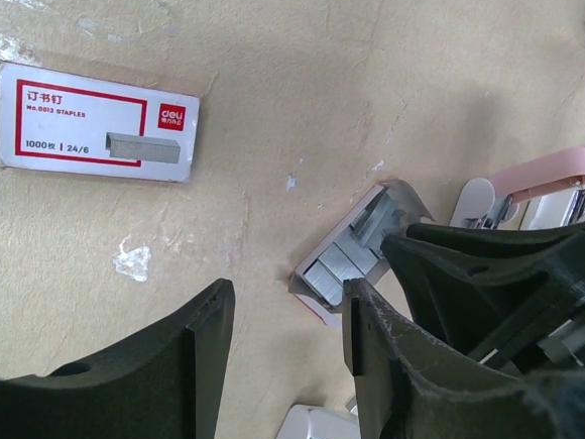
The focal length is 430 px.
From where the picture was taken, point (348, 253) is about 9.6 inches away.
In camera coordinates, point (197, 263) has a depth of 8.6 inches.
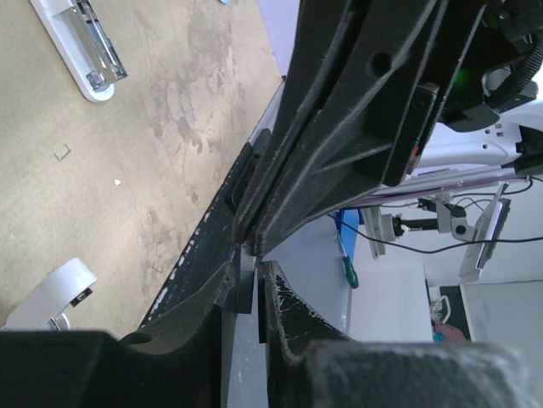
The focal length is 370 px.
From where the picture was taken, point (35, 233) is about 8.9 inches away.
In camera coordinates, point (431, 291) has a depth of 121.9 inches.
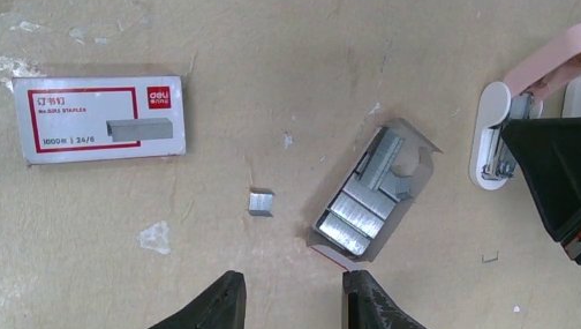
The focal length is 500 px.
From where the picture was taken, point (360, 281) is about 5.1 inches away.
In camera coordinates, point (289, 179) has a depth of 10.8 inches.
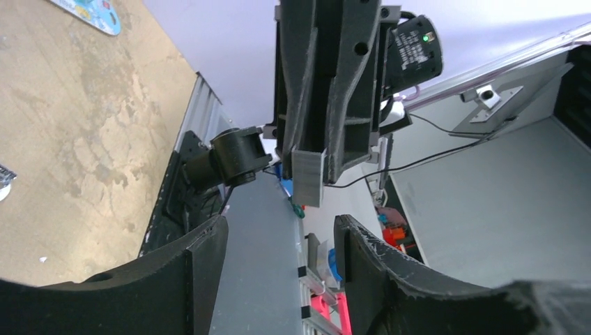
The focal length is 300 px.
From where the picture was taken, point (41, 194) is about 11.7 inches away.
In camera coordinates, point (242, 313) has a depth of 21.2 inches.
